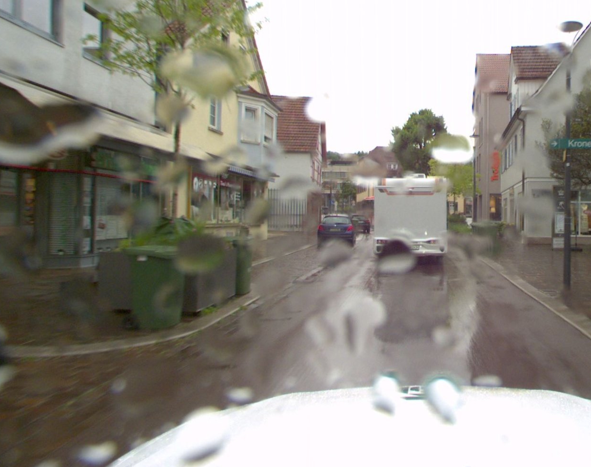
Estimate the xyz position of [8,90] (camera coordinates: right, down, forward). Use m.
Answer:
(-4.98, -2.60, 9.90)

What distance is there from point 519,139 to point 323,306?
18702 mm

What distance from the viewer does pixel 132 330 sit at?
6737 mm

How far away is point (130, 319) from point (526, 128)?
755 inches

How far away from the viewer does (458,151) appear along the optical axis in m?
28.6

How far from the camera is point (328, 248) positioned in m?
19.7

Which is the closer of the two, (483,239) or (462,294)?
(462,294)

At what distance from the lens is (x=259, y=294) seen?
912 centimetres

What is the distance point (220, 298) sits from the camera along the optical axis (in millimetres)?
8064

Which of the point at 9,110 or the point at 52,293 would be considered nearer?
the point at 52,293

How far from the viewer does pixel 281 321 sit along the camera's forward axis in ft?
23.4

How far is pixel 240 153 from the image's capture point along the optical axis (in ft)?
67.1

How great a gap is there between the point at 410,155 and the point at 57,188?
93.5 ft

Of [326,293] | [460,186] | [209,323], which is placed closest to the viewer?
[209,323]

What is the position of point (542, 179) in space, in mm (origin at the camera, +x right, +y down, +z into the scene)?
(11294, -2398, 19133)

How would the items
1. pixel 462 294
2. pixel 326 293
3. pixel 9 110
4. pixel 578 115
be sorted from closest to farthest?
1. pixel 462 294
2. pixel 326 293
3. pixel 9 110
4. pixel 578 115

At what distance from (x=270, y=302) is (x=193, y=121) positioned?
9.86 meters

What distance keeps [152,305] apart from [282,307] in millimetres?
2125

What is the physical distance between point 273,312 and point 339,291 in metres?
1.92

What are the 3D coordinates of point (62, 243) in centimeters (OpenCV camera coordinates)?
(-516, 20, 1255)

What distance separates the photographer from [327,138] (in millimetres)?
41327

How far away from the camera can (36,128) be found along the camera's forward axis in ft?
36.1

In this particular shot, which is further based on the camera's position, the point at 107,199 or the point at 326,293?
the point at 107,199
